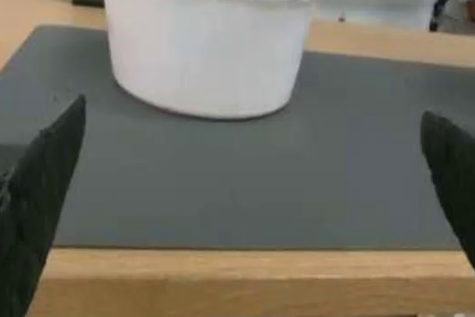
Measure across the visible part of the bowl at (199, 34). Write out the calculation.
True span ≈ 18.4 cm
Edge pixels: (106, 18), (302, 53)
Span in pixels = √((302 − 106)² + (53 − 18)²) = 199 px
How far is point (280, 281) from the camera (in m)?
0.251
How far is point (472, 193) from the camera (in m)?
0.103
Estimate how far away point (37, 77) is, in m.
0.422
